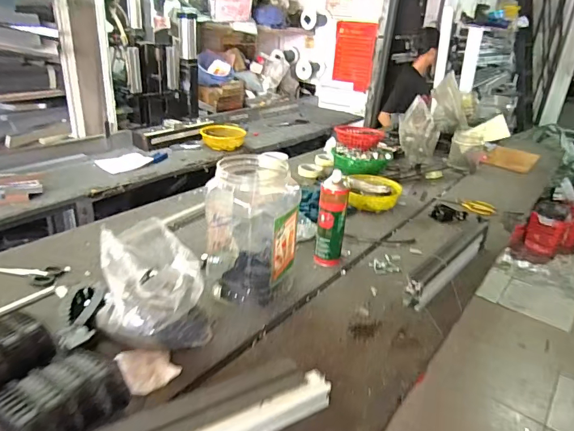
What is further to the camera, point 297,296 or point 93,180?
point 93,180

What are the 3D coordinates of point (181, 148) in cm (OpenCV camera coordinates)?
(-60.8, -38.5, 235.2)

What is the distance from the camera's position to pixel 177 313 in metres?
0.672

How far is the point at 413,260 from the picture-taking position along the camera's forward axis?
1100 millimetres

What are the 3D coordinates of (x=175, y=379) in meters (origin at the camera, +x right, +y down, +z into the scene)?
(-0.183, 0.271, 0.677)

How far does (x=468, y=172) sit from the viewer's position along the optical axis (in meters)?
1.859

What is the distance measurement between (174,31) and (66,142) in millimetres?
875

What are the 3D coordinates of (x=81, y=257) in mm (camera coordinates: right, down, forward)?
(-517, 106, 1031)

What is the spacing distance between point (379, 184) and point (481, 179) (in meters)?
0.549

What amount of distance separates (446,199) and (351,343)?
954 mm

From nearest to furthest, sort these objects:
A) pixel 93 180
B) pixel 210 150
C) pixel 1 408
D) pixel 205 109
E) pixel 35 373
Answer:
pixel 1 408, pixel 35 373, pixel 93 180, pixel 210 150, pixel 205 109

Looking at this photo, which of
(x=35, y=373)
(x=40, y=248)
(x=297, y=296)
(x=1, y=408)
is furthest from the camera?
(x=40, y=248)

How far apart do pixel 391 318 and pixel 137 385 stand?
51.0cm

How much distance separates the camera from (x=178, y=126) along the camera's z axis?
2.453m

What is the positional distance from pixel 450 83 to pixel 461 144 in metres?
0.566

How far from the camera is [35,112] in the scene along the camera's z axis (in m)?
1.992

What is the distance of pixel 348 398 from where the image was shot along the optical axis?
0.672 metres

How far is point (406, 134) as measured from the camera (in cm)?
202.9

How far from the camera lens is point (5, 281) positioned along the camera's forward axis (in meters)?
0.991

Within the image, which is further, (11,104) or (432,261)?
(11,104)

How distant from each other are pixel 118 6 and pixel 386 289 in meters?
2.014

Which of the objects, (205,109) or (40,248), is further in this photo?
(205,109)

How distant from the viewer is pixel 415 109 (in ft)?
6.623
